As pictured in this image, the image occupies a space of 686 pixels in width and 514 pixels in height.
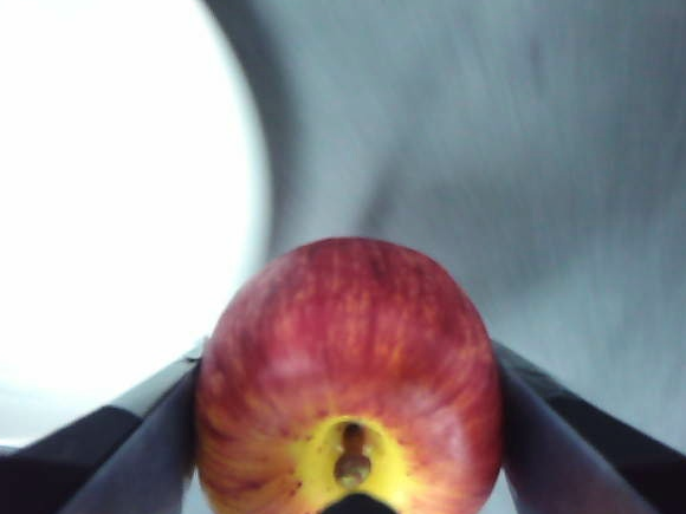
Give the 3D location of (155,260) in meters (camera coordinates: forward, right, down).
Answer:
(0.214, -0.075, 0.001)

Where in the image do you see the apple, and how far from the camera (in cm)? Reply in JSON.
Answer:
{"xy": [350, 373], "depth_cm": 9.4}

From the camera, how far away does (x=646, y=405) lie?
7.98 inches

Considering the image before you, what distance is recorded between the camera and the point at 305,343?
0.095 meters

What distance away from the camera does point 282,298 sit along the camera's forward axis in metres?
0.102

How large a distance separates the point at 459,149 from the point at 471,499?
128 mm

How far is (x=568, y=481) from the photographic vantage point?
9.2 centimetres

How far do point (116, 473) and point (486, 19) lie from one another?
17.9 centimetres

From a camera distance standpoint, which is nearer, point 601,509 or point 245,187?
point 601,509

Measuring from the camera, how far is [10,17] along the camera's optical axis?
195 mm

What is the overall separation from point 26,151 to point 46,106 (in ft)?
0.067

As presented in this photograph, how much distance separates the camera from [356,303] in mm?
98

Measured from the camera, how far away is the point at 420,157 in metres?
0.199

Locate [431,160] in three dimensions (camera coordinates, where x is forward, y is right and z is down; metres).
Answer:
(0.198, 0.033, -0.036)

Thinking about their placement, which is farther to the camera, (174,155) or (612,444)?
(174,155)

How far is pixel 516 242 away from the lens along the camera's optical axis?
7.86 inches

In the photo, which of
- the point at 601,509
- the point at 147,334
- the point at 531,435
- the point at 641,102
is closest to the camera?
the point at 601,509
